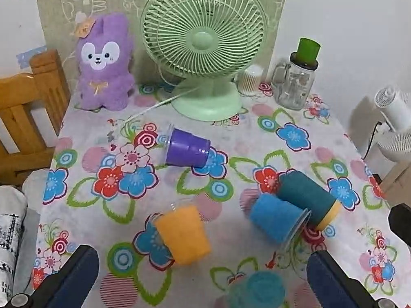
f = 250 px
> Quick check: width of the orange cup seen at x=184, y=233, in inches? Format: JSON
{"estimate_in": 2.4}
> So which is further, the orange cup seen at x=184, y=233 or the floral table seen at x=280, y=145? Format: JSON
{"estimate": "floral table"}
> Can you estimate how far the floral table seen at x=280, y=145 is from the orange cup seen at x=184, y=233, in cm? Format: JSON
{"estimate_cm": 31.4}
